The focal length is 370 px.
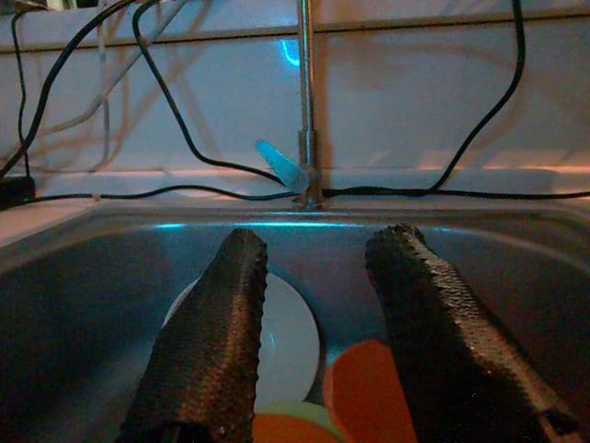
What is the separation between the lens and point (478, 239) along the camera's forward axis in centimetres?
33.9

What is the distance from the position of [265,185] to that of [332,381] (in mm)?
246

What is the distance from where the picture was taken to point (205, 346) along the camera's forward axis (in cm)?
6.1

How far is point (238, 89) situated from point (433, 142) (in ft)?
0.79

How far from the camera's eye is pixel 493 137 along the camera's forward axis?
0.41 m

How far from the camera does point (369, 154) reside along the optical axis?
0.45 m

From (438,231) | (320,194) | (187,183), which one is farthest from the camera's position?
(187,183)

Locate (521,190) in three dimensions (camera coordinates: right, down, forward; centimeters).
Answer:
(26.5, -3.2, 42.0)

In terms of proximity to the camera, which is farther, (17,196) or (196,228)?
(17,196)

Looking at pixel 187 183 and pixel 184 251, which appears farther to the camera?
pixel 187 183

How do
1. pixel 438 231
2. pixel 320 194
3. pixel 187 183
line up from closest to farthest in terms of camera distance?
pixel 438 231 < pixel 320 194 < pixel 187 183

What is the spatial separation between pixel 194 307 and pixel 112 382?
38.7 cm

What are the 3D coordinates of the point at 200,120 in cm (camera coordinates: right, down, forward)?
(-11.6, -12.4, 46.4)

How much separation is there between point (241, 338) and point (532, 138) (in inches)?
17.92

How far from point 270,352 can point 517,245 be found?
263mm

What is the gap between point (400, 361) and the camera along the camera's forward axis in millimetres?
79

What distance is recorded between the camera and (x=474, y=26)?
1.231 ft

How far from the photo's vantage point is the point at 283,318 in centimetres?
40.5

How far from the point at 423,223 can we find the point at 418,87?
0.16 metres

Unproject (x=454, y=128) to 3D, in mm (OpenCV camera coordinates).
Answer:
(186, -103, 418)

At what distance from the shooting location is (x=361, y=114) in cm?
43.2

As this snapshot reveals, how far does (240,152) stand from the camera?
1.541ft

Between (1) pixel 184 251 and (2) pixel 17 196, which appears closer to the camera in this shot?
(1) pixel 184 251
